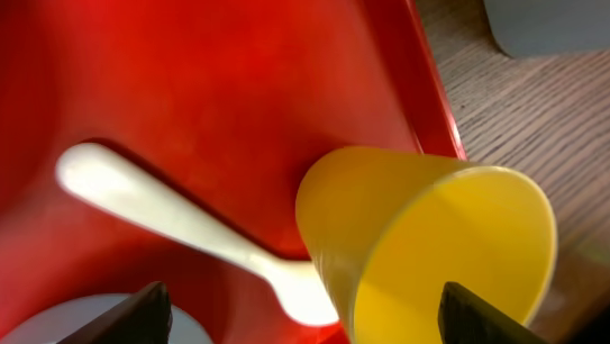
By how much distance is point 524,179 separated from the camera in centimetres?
10.2

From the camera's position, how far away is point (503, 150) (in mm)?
215

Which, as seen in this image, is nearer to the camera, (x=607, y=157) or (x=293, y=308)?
(x=293, y=308)

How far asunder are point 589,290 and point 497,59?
0.701 ft

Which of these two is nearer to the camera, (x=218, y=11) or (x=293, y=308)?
(x=218, y=11)

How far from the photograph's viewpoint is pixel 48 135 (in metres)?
0.14

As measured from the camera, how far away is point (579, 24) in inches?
5.97

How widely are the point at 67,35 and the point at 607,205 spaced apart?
340 millimetres

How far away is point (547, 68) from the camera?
20.9cm

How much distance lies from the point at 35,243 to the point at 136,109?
0.07 m

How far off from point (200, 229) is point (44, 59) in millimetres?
86

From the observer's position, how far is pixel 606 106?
9.19 inches

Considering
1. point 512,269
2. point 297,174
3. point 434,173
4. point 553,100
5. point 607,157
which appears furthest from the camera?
point 607,157

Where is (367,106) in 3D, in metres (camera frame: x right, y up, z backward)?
(0.030, 0.032, -0.175)

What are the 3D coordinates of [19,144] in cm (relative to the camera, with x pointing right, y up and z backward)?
(-10.5, 1.0, -13.4)

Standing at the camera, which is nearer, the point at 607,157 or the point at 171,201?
the point at 171,201

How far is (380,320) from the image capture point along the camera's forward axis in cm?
13.4

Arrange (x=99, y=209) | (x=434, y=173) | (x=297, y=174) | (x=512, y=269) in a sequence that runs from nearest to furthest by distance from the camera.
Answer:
(x=434, y=173), (x=512, y=269), (x=99, y=209), (x=297, y=174)

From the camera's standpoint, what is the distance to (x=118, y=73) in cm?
13.8

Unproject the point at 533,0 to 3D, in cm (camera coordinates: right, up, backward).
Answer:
(10.3, 7.7, -16.2)

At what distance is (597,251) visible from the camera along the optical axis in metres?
0.27

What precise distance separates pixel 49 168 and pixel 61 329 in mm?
60

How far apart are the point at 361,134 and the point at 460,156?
0.172ft
